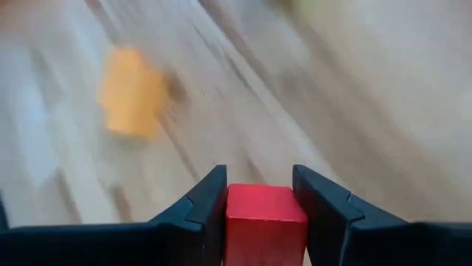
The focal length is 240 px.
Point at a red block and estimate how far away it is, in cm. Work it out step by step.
Location: (263, 221)
Opposite edges: (225, 224), (307, 227)
Size in pixels = sqrt((307 - 225)^2 + (227 - 224)^2) = 82 px
Actual size: about 2.7 cm
Distance = focal length * actual size / size in pixels = 240 * 2.7 / 82 = 7.9 cm
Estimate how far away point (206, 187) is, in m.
0.081
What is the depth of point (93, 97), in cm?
25.5
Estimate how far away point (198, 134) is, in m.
0.209
